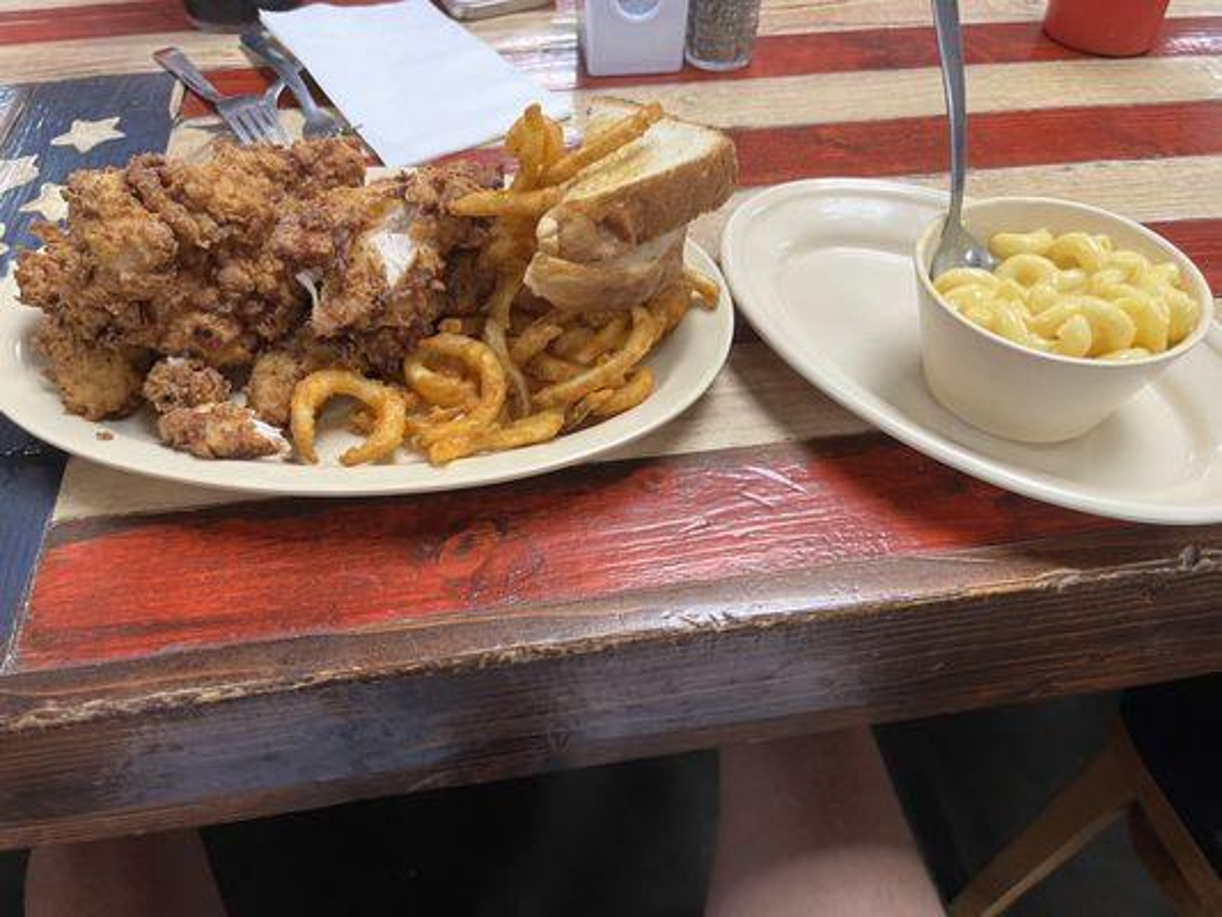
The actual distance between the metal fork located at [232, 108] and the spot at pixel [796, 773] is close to 42cm.
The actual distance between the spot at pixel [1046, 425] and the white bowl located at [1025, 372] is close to 3cm.
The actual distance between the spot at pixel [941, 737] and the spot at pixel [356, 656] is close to 50cm.
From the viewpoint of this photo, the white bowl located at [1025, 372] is 50cm away.
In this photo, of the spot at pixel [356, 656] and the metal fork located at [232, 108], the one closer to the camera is the spot at pixel [356, 656].
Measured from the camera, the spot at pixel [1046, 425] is 52cm away.
